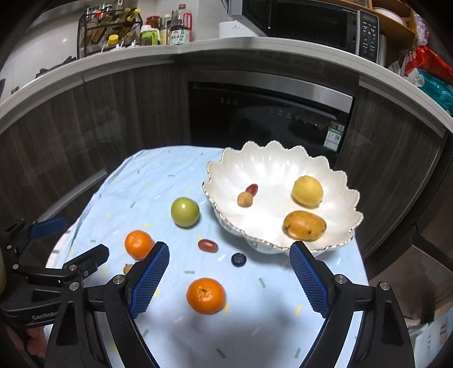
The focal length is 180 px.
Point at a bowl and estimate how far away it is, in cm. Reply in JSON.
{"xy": [272, 161], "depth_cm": 38.7}
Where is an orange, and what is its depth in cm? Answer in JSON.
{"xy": [206, 295], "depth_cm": 17.4}
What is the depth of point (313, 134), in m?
0.45
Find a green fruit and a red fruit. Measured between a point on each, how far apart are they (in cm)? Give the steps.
Green fruit: at (185, 212), depth: about 26.7 cm
Red fruit: at (208, 245), depth: about 25.2 cm
Offset across the image: about 6.1 cm
Depth offset = 26.7 - 25.2 = 1.5 cm
Distance = sqrt(offset across the image^2 + depth offset^2) = sqrt(6.1^2 + 1.5^2) = 6.3 cm
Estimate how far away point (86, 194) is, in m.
0.46
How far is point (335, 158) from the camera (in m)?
0.45
